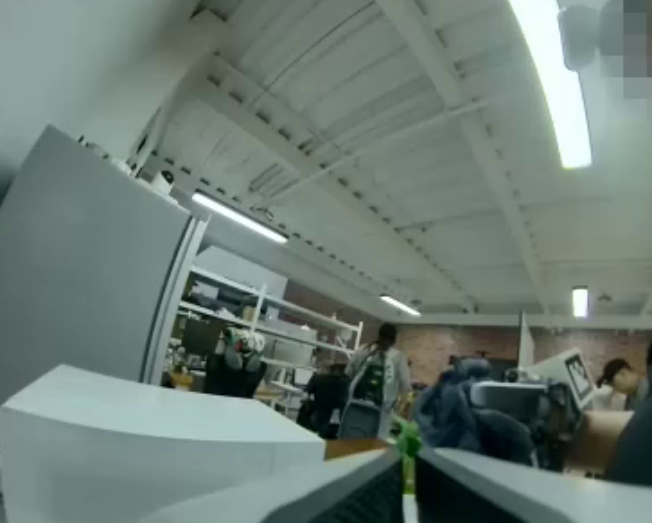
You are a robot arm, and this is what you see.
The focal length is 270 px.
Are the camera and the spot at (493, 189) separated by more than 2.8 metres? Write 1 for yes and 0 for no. 0
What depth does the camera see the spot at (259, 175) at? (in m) around 2.95 metres
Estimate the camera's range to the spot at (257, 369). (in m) around 2.00 metres
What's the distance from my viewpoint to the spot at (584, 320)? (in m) around 2.90 metres
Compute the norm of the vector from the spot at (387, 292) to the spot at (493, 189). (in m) around 2.92 metres
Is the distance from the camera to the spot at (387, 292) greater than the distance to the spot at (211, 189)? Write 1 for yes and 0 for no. 1
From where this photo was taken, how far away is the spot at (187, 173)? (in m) around 3.21 metres
